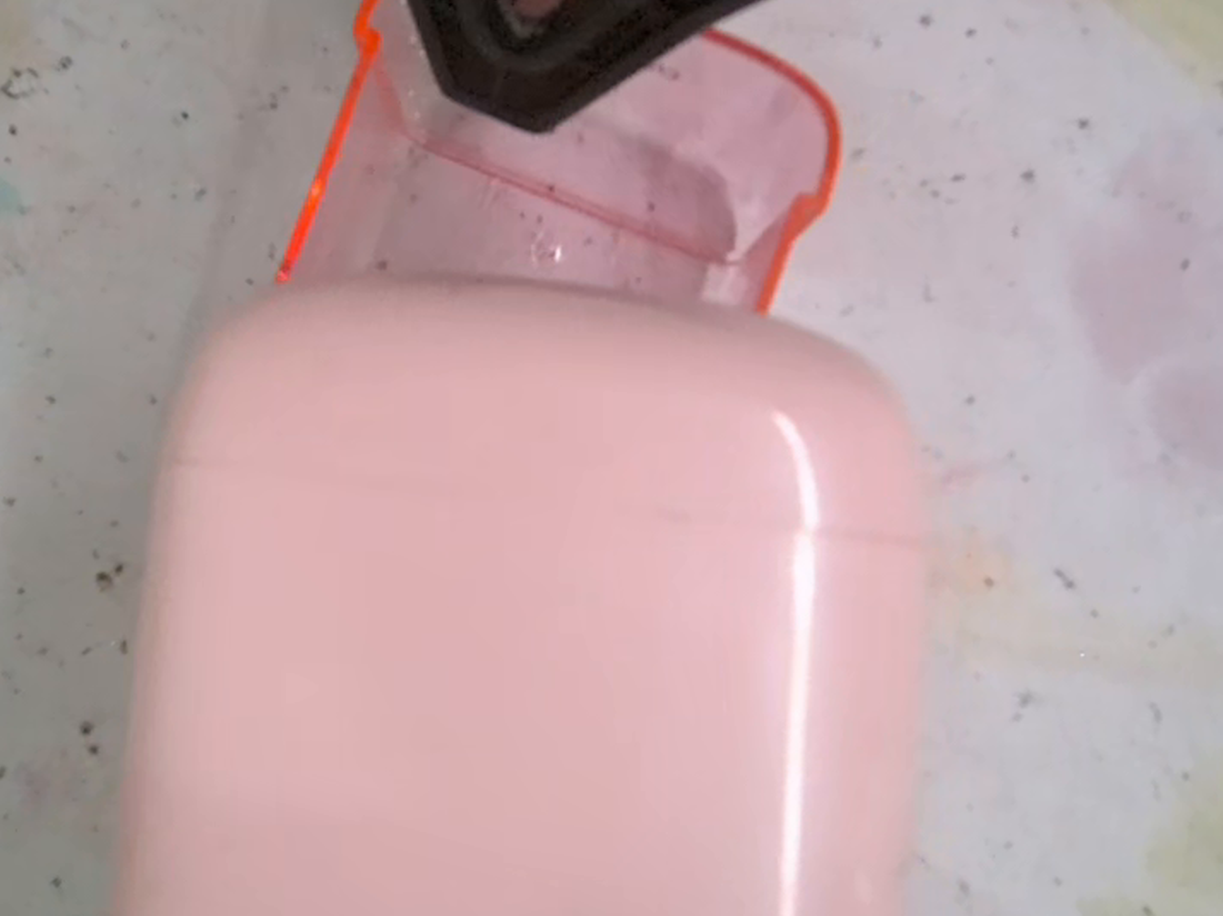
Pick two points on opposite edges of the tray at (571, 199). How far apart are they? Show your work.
Actual size ~ 6.7 cm
Opposite edges: (334, 125), (815, 219)
Size in pixels = sqrt((815 - 334)**2 + (219 - 125)**2) = 490 px
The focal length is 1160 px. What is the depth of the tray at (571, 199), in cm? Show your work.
Depth = focal length * actual size / size in pixels = 1160 * 6.7 / 490 = 15.9 cm
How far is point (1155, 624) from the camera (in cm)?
14.9
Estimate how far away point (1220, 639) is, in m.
0.149
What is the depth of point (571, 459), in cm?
7.4
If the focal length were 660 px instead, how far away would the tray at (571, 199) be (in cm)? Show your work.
Depth = focal length * actual size / size in pixels = 660 * 6.7 / 490 = 9.0 cm
